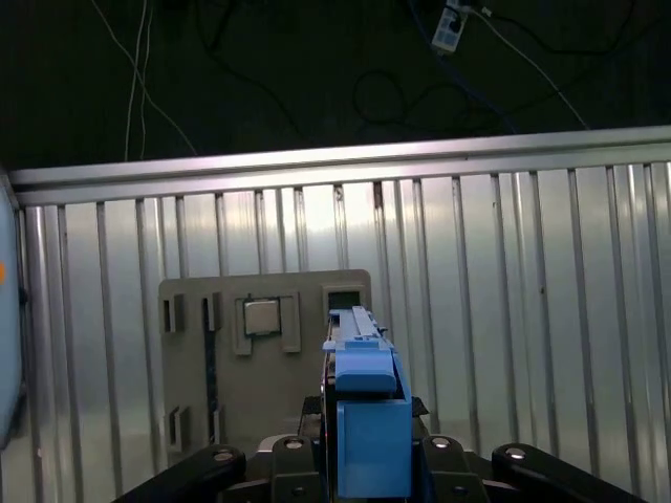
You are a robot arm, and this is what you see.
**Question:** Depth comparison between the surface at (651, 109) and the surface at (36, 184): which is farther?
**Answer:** The surface at (651, 109)

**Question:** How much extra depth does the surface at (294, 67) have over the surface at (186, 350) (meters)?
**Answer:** 0.85 m

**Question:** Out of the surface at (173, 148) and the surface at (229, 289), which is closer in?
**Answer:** The surface at (229, 289)

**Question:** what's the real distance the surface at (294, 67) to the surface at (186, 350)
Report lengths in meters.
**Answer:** 1.08 m

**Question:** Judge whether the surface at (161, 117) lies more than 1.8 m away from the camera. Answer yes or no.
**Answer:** No

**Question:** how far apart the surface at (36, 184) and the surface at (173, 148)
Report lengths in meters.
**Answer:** 0.90 m

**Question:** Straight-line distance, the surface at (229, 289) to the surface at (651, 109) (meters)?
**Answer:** 1.49 m

